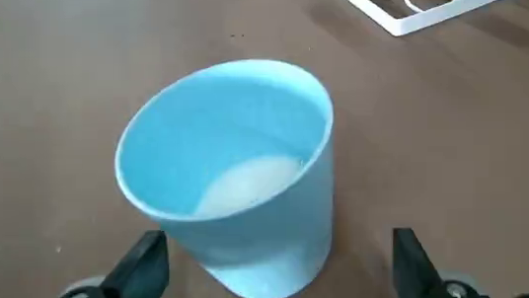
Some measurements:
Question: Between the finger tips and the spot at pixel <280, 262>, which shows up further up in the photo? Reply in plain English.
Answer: The finger tips are further up in the photo.

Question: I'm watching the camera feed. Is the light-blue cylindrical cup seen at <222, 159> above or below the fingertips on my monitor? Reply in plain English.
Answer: The light-blue cylindrical cup seen at <222, 159> appears above the fingertips in the photo.

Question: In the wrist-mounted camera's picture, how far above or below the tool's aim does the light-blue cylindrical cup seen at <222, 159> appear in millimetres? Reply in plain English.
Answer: Should be 22mm up.

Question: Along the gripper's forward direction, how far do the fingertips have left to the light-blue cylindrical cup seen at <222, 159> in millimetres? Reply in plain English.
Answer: Looks like 28mm.

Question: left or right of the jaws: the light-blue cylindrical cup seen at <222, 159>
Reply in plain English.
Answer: Left for the light-blue cylindrical cup seen at <222, 159>.

